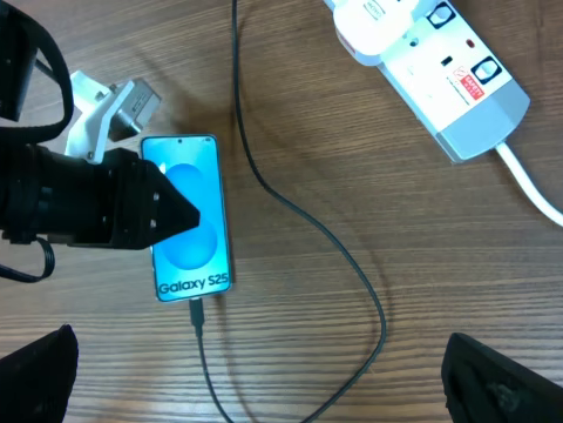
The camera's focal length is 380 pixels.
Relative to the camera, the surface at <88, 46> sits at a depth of 38 cm.
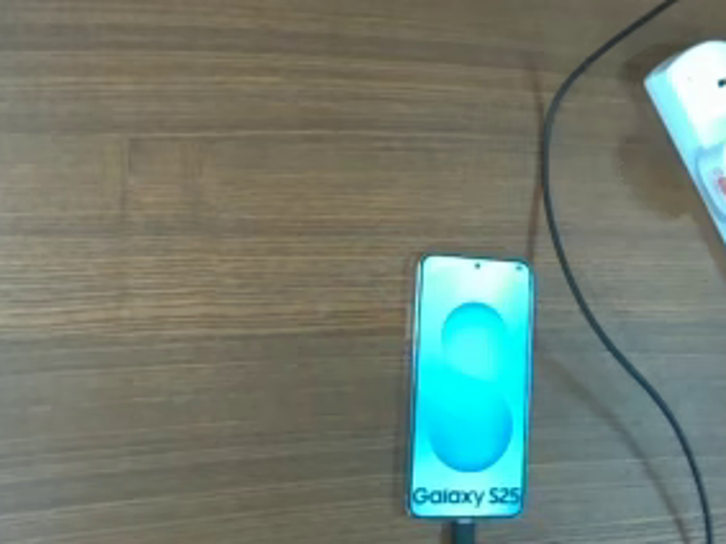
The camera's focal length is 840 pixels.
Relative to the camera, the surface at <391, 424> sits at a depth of 47 cm.
